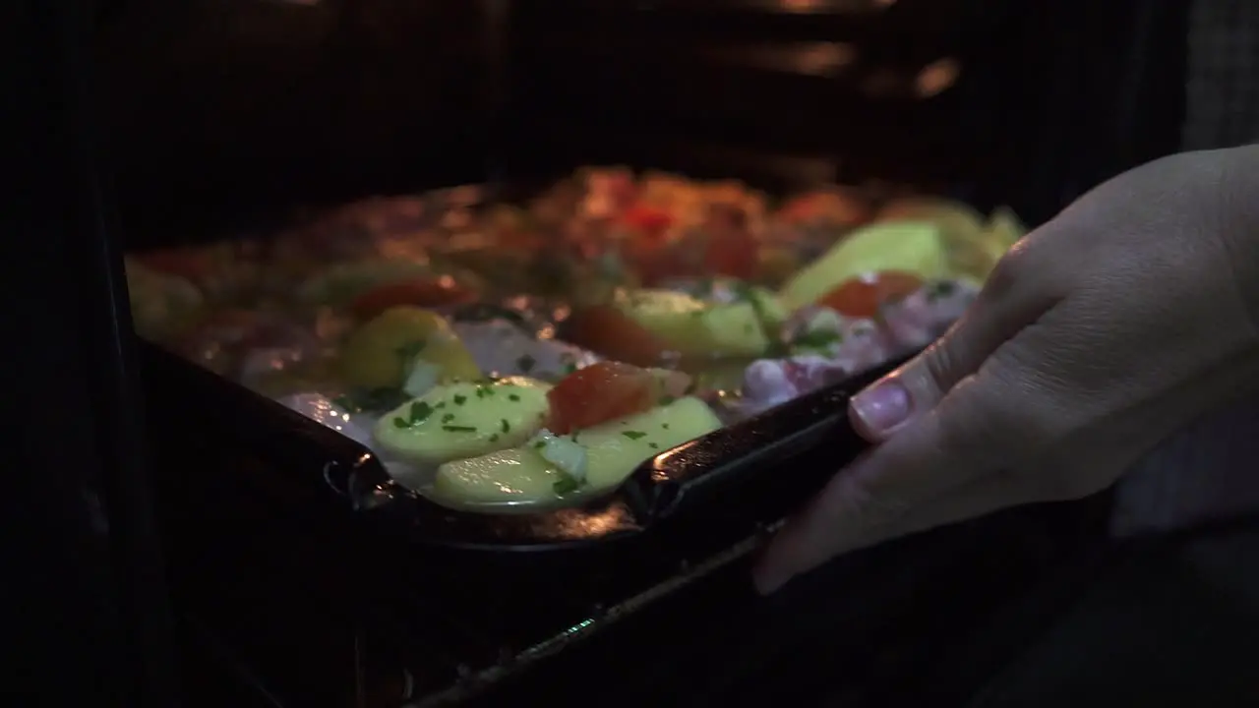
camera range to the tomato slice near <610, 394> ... 21.9 inches.
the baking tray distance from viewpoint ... 18.4 inches.
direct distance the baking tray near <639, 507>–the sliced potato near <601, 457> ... 2.1 inches.
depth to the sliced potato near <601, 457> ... 20.4 inches.
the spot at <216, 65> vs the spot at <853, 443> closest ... The spot at <853, 443>.
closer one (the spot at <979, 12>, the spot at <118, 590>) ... The spot at <118, 590>.
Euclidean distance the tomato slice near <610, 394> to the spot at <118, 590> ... 7.3 inches.
